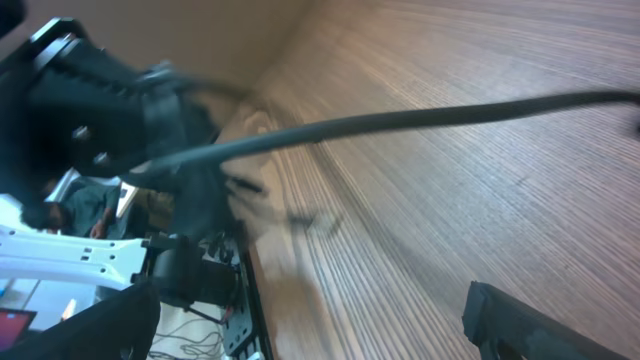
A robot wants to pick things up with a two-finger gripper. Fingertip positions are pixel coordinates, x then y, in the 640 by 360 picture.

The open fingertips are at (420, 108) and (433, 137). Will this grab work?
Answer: Yes

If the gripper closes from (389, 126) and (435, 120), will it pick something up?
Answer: No

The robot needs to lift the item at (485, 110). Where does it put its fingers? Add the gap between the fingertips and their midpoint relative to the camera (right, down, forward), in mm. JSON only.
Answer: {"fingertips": [[426, 138], [434, 103]], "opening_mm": 47, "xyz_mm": [134, -69, 381]}

